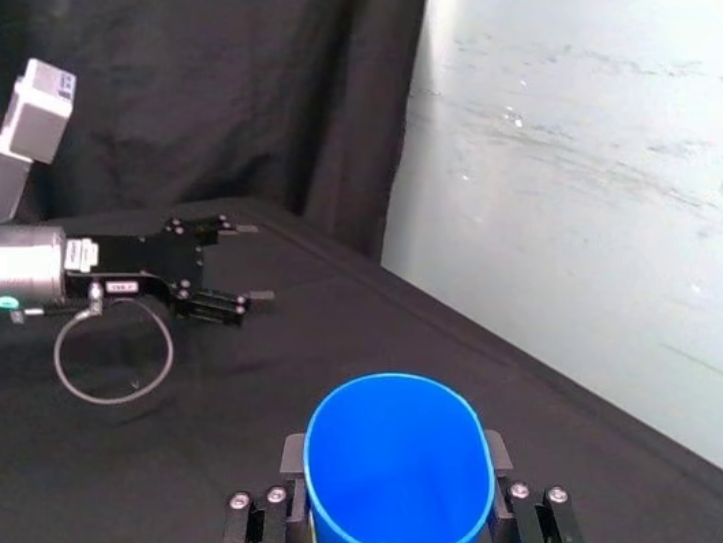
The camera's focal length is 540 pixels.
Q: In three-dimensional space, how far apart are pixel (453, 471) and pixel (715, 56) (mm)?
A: 650
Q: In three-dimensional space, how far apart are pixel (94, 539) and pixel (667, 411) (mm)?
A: 707
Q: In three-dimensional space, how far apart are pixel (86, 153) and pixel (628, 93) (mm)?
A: 755
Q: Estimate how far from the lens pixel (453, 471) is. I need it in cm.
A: 17.7
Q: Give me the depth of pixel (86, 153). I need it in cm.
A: 78.6
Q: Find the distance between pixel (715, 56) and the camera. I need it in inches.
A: 24.1
